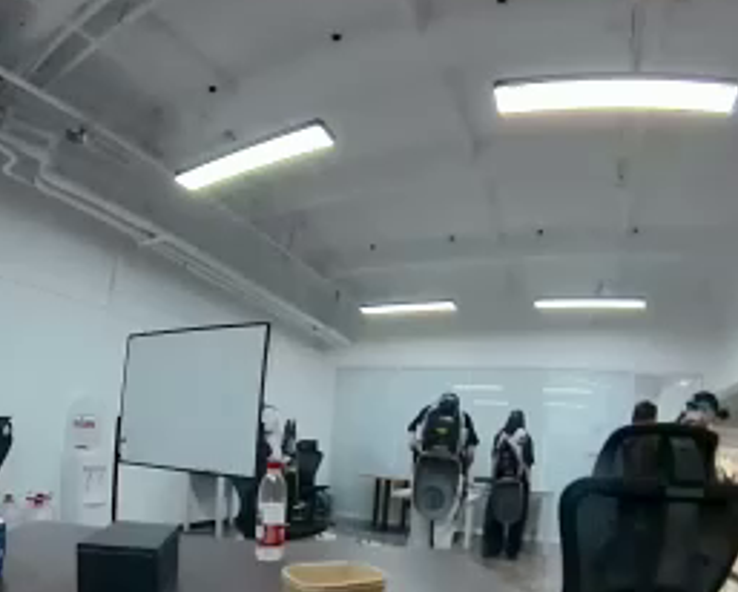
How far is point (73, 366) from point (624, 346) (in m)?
6.452

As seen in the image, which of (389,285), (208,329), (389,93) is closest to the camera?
(208,329)

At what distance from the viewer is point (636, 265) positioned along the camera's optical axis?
549.4 cm

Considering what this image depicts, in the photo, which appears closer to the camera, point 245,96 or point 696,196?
point 245,96

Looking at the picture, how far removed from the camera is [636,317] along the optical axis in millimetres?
5640

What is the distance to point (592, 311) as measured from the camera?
19.226 ft

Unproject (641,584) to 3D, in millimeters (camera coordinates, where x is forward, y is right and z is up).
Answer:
(754, 660, -620)

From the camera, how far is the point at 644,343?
5447 millimetres

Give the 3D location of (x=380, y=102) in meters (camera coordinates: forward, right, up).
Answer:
(3.807, 0.095, 1.646)

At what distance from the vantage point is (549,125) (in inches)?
151.55

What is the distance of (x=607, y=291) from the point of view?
596.8cm

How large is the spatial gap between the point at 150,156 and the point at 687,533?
155.04 inches

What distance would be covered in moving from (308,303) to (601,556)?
5.725 metres

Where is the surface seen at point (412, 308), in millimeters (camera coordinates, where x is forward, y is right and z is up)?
(6404, 620, -172)

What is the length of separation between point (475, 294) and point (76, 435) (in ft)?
17.574

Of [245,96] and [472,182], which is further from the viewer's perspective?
[472,182]

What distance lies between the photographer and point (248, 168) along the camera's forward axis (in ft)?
10.308

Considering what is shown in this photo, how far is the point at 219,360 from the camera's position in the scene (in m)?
2.629

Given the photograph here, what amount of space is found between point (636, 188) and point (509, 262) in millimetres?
2080

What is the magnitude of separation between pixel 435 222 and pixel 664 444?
15.814 ft

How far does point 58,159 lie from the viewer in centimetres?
321.4

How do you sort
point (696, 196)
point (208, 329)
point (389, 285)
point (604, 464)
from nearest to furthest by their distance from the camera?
point (604, 464) → point (208, 329) → point (696, 196) → point (389, 285)
